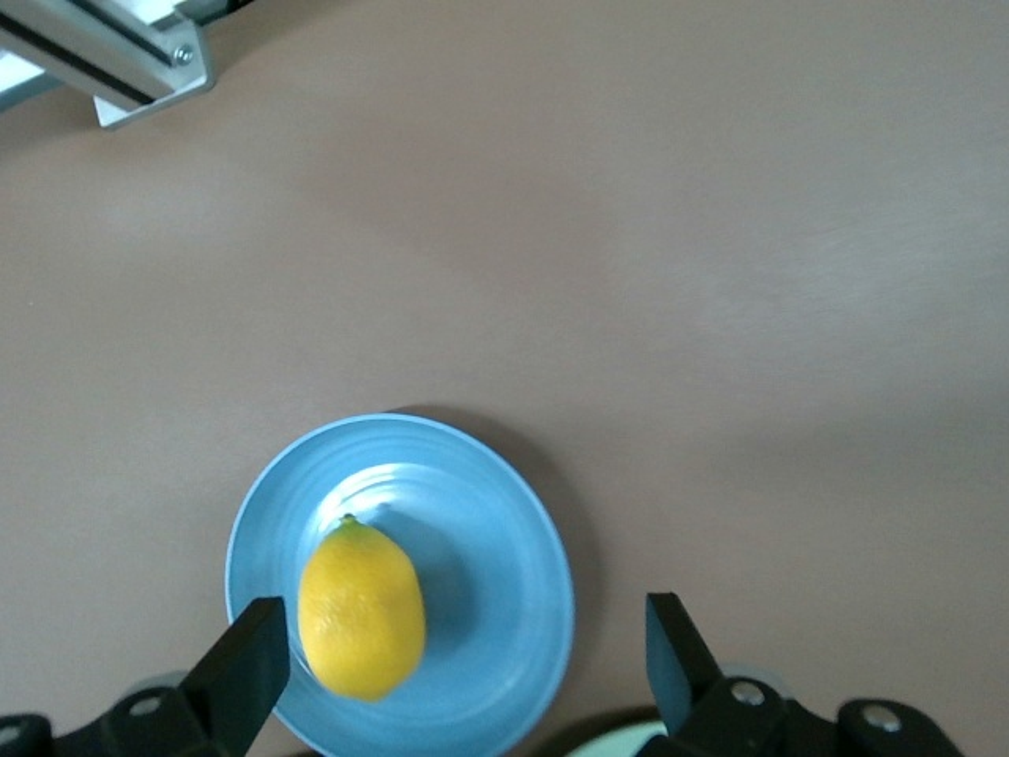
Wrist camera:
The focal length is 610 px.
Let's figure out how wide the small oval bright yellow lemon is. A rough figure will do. 6 cm
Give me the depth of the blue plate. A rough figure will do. It's roughly 34 cm from the lens.
